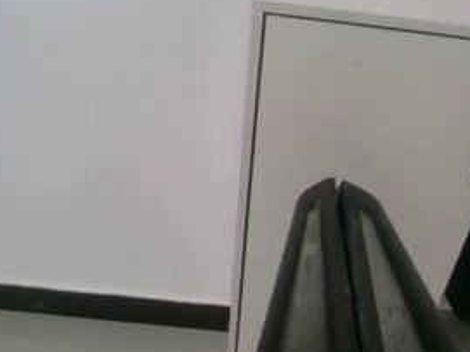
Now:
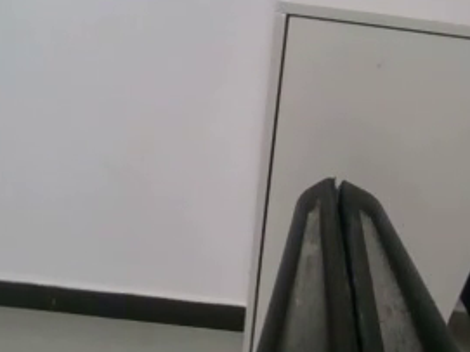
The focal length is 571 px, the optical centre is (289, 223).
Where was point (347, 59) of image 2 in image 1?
[326, 58]
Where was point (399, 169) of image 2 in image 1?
[381, 167]
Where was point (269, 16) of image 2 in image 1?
[247, 15]
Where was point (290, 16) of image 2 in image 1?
[267, 14]
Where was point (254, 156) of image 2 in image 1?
[239, 156]
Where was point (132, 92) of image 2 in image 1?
[116, 93]
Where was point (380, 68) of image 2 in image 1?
[359, 66]
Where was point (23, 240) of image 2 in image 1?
[9, 242]
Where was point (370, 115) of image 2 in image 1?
[350, 113]
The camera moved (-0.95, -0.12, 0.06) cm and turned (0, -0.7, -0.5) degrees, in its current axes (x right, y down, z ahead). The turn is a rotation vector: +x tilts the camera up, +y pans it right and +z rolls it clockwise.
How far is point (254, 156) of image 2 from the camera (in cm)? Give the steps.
In image 1: (239, 156)
Lens distortion: small
With the camera's turn undone = (239, 156) rotated by (0, 0.7, 0.5) degrees = (247, 156)
Parallax in x = 247 - 254 = -7 px, too small to triangulate
Depth: about 80.9 cm
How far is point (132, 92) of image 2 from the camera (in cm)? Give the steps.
In image 1: (116, 93)
Lens distortion: small
With the camera's turn undone = (116, 93) rotated by (0, 0.7, 0.5) degrees = (125, 92)
Parallax in x = 125 - 132 = -7 px, too small to triangulate
Depth: about 75.6 cm
